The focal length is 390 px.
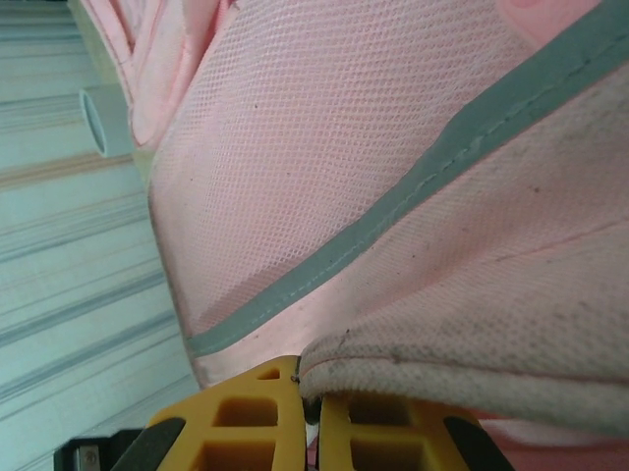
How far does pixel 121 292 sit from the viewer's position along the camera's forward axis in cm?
64.1

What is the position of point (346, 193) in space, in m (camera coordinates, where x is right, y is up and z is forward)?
(0.010, 0.012, 0.114)

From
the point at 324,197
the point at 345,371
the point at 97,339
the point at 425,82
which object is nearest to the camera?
the point at 345,371

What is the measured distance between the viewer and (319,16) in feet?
0.343

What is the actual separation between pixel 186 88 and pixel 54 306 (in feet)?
1.884

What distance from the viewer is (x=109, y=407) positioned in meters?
0.604

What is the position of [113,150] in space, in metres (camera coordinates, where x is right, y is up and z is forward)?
(-0.217, 0.090, 0.419)

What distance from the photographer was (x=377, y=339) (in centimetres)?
7.0

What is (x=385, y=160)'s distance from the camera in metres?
0.103

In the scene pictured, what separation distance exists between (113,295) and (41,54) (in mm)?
419

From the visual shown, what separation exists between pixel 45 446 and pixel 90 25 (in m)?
0.619

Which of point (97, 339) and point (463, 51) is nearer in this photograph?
point (463, 51)

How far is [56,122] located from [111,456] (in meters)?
0.624

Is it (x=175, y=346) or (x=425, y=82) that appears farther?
(x=175, y=346)

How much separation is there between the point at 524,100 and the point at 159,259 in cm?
68.5

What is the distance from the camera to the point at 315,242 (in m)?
0.126

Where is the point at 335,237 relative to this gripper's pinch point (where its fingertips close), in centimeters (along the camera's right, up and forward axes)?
(0.7, 3.2, 2.6)

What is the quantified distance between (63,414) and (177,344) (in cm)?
18.5

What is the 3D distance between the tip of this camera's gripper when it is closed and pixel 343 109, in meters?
0.070

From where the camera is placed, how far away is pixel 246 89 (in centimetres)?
13.1

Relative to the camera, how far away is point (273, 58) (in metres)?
0.119

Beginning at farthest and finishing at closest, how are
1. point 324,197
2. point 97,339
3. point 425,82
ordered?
point 97,339 → point 324,197 → point 425,82

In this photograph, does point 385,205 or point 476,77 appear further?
point 385,205

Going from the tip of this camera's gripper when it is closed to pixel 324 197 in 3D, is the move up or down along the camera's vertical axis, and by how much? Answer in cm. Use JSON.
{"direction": "up", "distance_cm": 4.5}

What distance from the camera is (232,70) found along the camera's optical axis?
13.5 centimetres

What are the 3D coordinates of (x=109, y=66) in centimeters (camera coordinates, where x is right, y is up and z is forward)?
(-29.6, 24.4, 56.1)

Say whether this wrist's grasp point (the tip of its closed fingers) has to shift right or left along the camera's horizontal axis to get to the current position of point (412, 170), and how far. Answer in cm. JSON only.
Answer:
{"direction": "right", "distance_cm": 2.4}
